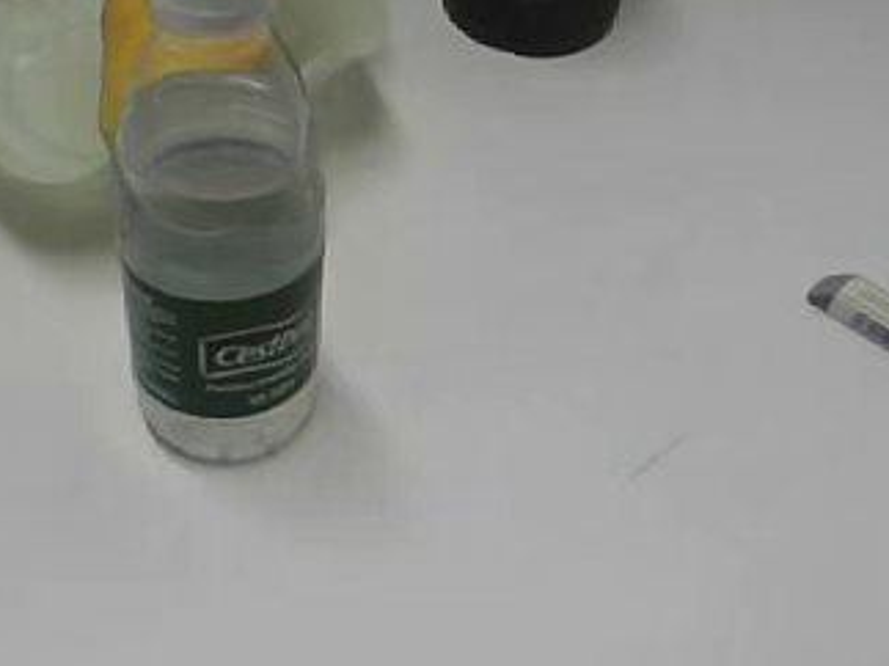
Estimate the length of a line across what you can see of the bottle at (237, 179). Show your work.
True size ≈ 5.6 cm
Edges: (116, 193), (321, 170)
Size in the image = sqrt((321 - 116)^2 + (193 - 170)^2) = 206 px
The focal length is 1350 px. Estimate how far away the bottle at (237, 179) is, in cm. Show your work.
Depth = focal length * true size / size in the image = 1350 * 5.6 / 206 = 36.7 cm
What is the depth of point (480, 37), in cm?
58.4
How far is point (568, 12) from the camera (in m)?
0.57
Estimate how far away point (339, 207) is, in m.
0.52
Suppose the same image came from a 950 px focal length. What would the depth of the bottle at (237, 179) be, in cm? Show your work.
Depth = focal length * true size / size in the image = 950 * 5.6 / 206 = 25.8 cm
